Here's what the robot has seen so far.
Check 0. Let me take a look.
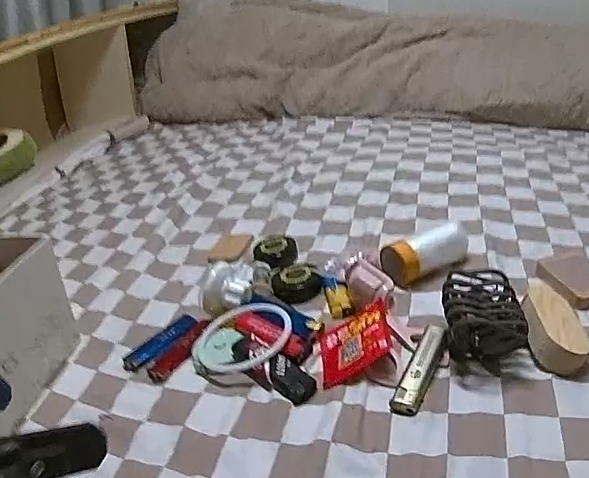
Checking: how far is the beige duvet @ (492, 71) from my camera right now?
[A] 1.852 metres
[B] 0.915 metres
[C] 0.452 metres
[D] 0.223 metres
[B] 0.915 metres
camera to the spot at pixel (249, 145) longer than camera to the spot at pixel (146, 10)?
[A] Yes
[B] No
[B] No
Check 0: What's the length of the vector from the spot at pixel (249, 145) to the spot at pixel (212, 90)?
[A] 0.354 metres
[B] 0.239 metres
[B] 0.239 metres
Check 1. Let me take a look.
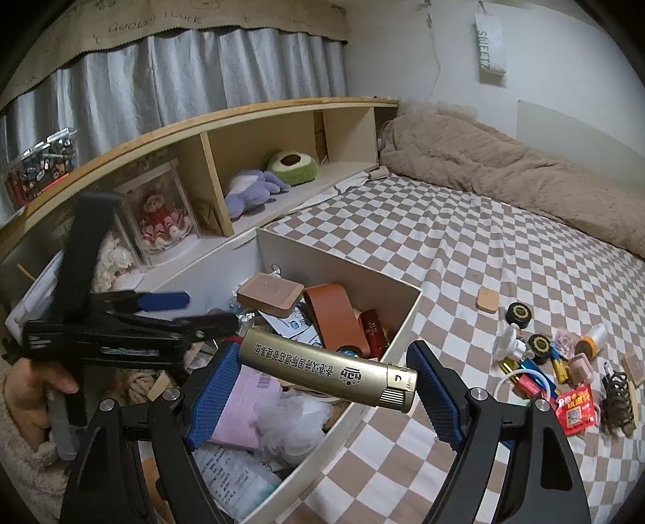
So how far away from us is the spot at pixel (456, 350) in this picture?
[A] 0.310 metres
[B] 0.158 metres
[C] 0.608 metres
[A] 0.310 metres
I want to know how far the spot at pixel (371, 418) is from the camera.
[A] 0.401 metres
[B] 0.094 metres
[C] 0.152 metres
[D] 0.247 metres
[D] 0.247 metres
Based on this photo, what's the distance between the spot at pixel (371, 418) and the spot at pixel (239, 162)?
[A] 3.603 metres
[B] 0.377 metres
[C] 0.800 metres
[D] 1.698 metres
[C] 0.800 metres
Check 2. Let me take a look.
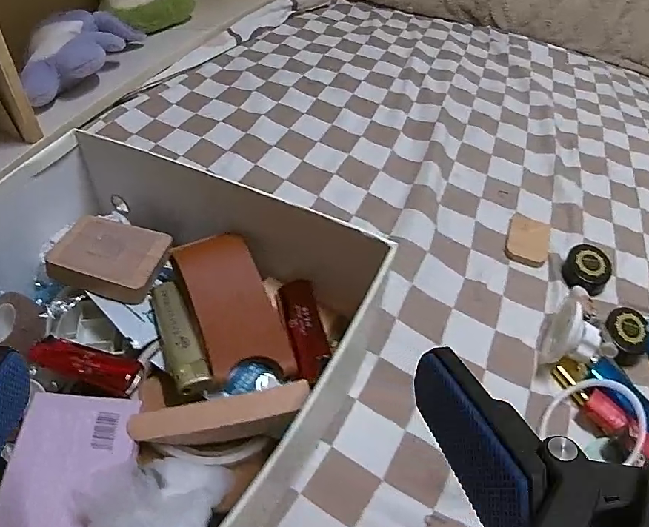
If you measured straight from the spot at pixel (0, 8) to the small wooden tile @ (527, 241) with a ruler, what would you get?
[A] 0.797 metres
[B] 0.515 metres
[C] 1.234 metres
[A] 0.797 metres
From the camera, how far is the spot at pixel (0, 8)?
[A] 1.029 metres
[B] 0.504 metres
[B] 0.504 metres
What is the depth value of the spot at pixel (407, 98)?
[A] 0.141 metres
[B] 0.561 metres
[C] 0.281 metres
[B] 0.561 metres
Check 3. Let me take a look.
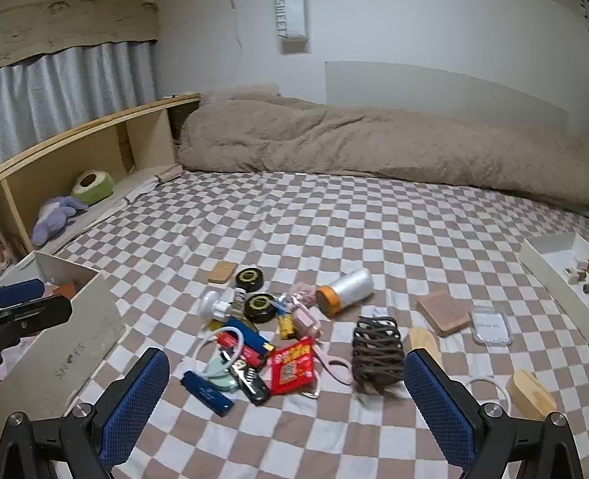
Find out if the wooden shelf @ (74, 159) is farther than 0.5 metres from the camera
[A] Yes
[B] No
[A] Yes
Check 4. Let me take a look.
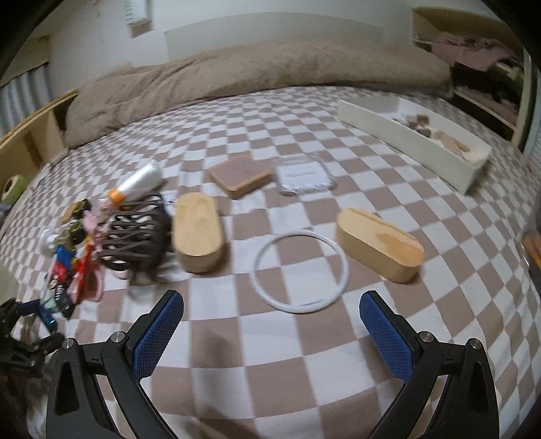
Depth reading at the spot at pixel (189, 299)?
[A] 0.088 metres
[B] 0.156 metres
[B] 0.156 metres
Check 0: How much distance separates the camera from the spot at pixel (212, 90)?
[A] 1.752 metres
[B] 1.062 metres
[B] 1.062 metres
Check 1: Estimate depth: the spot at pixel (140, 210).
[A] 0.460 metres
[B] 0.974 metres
[A] 0.460 metres
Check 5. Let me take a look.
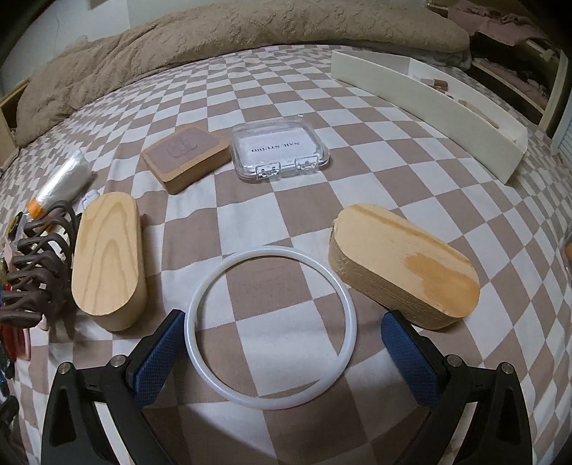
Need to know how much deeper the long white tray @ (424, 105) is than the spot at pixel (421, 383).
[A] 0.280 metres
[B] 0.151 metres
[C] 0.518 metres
[B] 0.151 metres
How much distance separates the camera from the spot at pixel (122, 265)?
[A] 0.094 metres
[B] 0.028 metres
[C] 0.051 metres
[A] 0.094 metres
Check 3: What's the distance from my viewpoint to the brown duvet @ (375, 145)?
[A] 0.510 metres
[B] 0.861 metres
[B] 0.861 metres
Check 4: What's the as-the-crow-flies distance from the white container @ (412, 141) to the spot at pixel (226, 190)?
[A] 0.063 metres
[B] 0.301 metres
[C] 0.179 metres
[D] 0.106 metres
[B] 0.301 metres
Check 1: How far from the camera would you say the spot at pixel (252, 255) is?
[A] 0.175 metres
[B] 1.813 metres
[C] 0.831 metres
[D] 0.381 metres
[D] 0.381 metres
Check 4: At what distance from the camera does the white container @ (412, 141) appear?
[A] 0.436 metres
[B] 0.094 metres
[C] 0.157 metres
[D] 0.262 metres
[D] 0.262 metres
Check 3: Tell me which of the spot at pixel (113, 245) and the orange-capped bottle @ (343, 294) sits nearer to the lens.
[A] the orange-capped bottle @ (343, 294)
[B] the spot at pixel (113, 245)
[A] the orange-capped bottle @ (343, 294)
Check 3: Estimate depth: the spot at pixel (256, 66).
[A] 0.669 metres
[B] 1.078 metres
[B] 1.078 metres
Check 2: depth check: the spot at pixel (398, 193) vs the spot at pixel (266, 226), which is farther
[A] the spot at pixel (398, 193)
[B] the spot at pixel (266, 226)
[A] the spot at pixel (398, 193)
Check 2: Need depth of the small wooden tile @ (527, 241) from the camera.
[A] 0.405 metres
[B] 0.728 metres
[A] 0.405 metres
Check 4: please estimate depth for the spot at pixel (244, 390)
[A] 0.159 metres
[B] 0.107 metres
[B] 0.107 metres
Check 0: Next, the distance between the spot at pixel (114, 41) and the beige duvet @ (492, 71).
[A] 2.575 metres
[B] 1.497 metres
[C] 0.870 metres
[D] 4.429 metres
[C] 0.870 metres
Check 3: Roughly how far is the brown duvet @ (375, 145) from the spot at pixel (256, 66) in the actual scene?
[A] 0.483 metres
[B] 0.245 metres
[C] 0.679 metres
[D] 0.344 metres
[C] 0.679 metres
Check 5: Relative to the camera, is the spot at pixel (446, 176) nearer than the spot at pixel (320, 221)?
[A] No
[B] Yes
[A] No
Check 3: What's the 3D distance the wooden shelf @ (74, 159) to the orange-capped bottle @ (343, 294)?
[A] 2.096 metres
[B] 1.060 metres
[B] 1.060 metres
